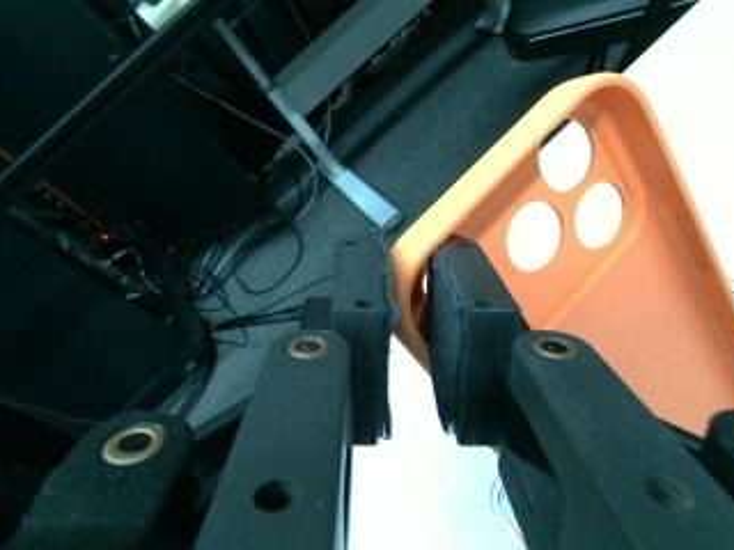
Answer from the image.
[INFO] depth of point (414, 76): 1757 mm.
[INFO] front-most of point (86, 386), point (453, 503): Point (453, 503).
[INFO] point (345, 159) or point (5, 301) farther away: Point (345, 159).
